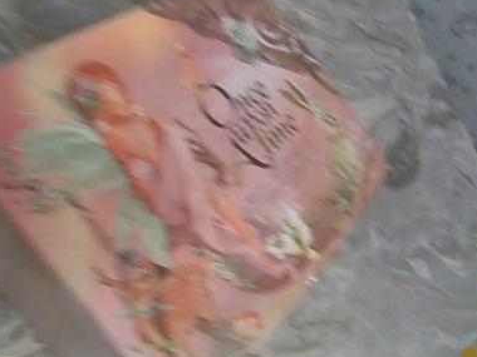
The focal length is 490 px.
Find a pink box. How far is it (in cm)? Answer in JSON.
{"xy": [153, 175], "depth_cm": 23.7}
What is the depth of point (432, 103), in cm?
61.4
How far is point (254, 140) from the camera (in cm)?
27.9
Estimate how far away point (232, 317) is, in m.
0.234
